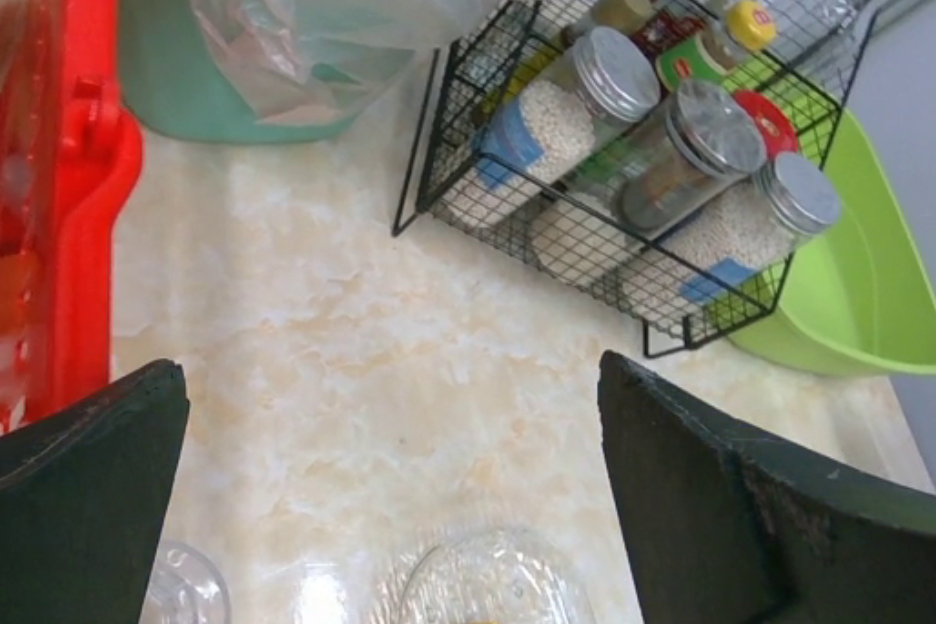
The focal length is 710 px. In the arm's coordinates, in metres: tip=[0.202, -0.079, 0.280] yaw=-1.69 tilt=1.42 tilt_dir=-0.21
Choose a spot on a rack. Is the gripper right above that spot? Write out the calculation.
Rack: pixel (587, 244)
Spot straight below the gripper: (145, 559)
Offset right in the picture ≈ 0.245 m
Offset up in the picture ≈ 0.210 m
Picture right, in the arm's axes = (cos(yaw), sin(yaw)) = (cos(-1.69), sin(-1.69)) = (-0.119, -0.993)
Picture up, in the arm's axes = (-sin(yaw), cos(yaw)) = (0.993, -0.119)
Move = offset right × picture right + offset up × picture up = 0.245 × (-0.119, -0.993) + 0.210 × (0.993, -0.119) = (0.179, -0.268) m
New position = tip + move = (0.202, -0.079) + (0.179, -0.268) = (0.381, -0.347) m
Length of the move = √(0.179² + (-0.268)²) = 0.322 m
Lined up (within 0.02 m)? 0.322 ≥ 0.02, so no
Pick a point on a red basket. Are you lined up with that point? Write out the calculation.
Red basket: pixel (61, 150)
Spot straight below the gripper: (145, 559)
Offset right in the picture ≈ -0.073 m
Offset up in the picture ≈ 0.054 m
Picture right, in the arm's axes = (cos(yaw), sin(yaw)) = (cos(-1.69), sin(-1.69)) = (-0.119, -0.993)
Picture up, in the arm's axes = (-sin(yaw), cos(yaw)) = (0.993, -0.119)
Move = offset right × picture right + offset up × picture up = -0.073 × (-0.119, -0.993) + 0.054 × (0.993, -0.119) = (0.062, 0.066) m
New position = tip + move = (0.202, -0.079) + (0.062, 0.066) = (0.264, -0.013) m
Length of the move = √(0.062² + 0.066²) = 0.091 m
Lined up (within 0.02 m)? 0.091 ≥ 0.02, so no
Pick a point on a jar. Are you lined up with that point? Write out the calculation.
Jar: pixel (700, 144)
Spot straight below the gripper: (145, 559)
Offset right in the picture ≈ 0.239 m
Offset up in the picture ≈ 0.215 m
Picture right, in the arm's axes = (cos(yaw), sin(yaw)) = (cos(-1.69), sin(-1.69)) = (-0.119, -0.993)
Picture up, in the arm's axes = (-sin(yaw), cos(yaw)) = (0.993, -0.119)
Move = offset right × picture right + offset up × picture up = 0.239 × (-0.119, -0.993) + 0.215 × (0.993, -0.119) = (0.185, -0.263) m
New position = tip + move = (0.202, -0.079) + (0.185, -0.263) = (0.387, -0.342) m
Length of the move = √(0.185² + (-0.263)²) = 0.322 m
Lined up (within 0.02 m)? 0.322 ≥ 0.02, so no
